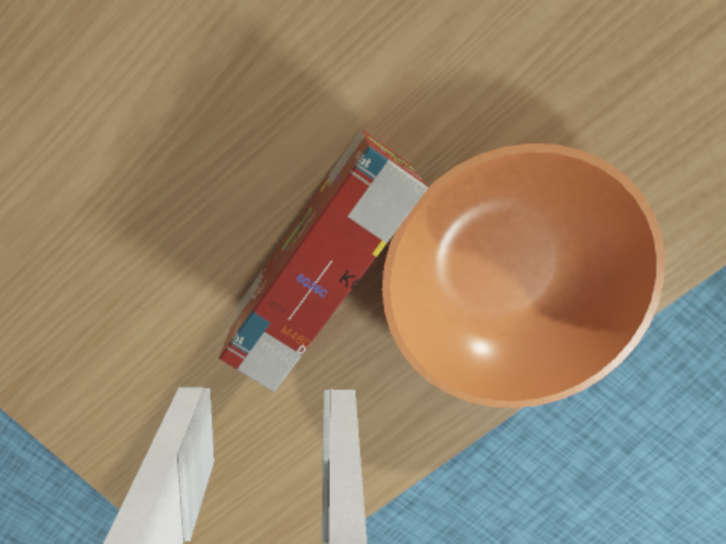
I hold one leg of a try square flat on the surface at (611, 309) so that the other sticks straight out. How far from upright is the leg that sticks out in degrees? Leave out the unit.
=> 55
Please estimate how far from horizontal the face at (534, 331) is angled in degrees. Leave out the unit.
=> 35
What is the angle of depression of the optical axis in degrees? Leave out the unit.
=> 72
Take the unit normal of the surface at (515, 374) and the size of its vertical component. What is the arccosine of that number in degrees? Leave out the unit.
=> 56
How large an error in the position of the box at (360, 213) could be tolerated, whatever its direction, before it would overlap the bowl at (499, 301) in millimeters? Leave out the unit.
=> 5
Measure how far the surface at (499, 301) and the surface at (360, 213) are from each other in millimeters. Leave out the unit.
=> 96
